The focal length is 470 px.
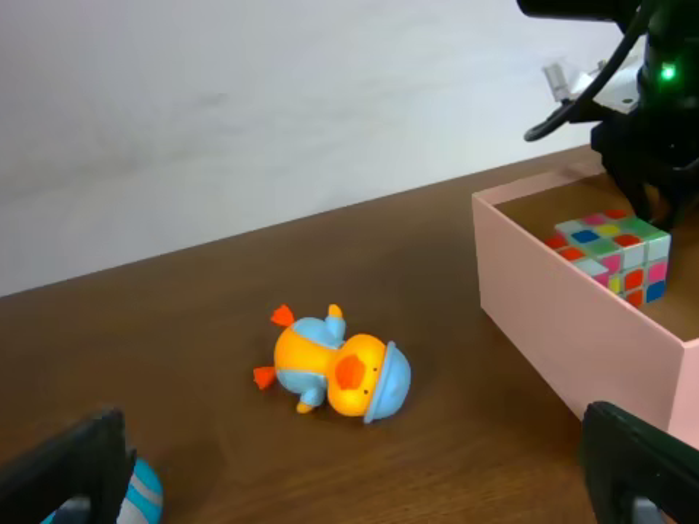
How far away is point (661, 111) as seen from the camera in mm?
268

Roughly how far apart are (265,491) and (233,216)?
39.4 centimetres

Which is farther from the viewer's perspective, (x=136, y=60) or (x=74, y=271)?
(x=74, y=271)

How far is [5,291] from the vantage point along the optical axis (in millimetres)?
606

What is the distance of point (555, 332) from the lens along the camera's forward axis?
0.276 metres

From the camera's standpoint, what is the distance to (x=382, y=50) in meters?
0.550

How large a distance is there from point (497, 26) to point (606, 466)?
0.584m

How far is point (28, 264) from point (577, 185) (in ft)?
2.052

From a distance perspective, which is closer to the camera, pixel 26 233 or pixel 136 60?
pixel 136 60

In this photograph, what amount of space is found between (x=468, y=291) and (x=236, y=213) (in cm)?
32.9

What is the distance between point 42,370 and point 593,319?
46.4cm

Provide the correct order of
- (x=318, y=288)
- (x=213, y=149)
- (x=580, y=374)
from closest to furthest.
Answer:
(x=580, y=374) < (x=318, y=288) < (x=213, y=149)

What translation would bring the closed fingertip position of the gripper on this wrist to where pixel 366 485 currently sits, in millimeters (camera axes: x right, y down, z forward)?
(9, 95, 176)

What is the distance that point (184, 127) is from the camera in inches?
21.73

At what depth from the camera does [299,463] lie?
295mm

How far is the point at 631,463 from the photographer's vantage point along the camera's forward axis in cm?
7.7

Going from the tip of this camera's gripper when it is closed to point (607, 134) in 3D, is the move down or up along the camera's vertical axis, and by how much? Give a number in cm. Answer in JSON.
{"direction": "up", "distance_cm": 11.5}

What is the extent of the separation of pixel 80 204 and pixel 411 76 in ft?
1.399

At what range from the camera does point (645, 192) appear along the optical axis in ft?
1.062

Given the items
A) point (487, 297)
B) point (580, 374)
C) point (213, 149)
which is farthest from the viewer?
point (213, 149)

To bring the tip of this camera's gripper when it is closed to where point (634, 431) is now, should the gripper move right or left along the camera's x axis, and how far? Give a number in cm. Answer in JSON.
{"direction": "right", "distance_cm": 4.6}

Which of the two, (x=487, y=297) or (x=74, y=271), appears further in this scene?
(x=74, y=271)

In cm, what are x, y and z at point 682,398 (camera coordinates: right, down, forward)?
(13.9, 5.7, 19.3)

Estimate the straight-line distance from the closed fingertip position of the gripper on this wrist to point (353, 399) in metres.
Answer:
0.201

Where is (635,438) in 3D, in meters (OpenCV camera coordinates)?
(0.047, 0.029, 0.076)

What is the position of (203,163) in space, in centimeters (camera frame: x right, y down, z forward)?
(-17.6, -11.9, 57.4)

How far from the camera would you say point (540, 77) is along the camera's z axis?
59.4cm
